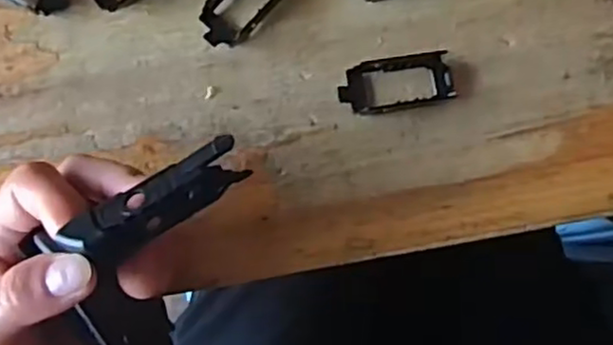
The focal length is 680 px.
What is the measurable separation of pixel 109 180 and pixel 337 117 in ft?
0.38

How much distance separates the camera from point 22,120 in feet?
0.99

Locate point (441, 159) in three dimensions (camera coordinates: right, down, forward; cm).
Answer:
(6.1, -0.6, 31.3)

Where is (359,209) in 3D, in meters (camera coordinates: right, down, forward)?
(0.024, 0.017, 0.313)

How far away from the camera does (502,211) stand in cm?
31.7

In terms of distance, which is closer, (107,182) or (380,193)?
(107,182)

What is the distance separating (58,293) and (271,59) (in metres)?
0.15

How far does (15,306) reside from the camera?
0.22 m

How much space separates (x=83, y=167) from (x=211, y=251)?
0.07 metres

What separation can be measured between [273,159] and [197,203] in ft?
0.29

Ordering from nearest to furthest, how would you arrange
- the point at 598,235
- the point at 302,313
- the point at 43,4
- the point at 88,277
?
the point at 88,277
the point at 43,4
the point at 302,313
the point at 598,235

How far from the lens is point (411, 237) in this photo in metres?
0.31

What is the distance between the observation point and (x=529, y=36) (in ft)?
1.06

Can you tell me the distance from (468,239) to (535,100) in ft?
0.23

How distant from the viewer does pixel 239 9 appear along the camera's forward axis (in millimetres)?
315

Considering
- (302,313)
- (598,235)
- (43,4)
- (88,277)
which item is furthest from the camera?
(598,235)

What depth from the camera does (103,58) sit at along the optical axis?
12.14 inches

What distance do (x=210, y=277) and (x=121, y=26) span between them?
0.397ft

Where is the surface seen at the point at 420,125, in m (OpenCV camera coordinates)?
(0.052, -0.021, 0.315)

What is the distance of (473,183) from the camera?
0.32m

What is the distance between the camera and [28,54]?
0.30 m

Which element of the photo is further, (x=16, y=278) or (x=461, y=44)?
(x=461, y=44)
